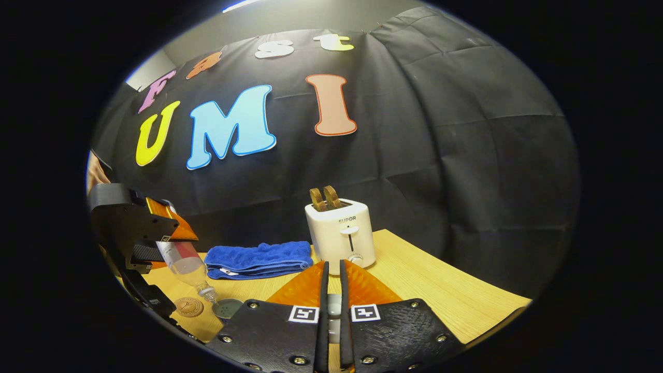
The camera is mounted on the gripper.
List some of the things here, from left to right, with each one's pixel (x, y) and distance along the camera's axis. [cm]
- colorful letter cutout: [247, 114], 44.7 cm
- blue towel: [265, 260], 36.1 cm
- colorful letter cutout: [334, 120], 52.6 cm
- white toaster: [345, 232], 29.2 cm

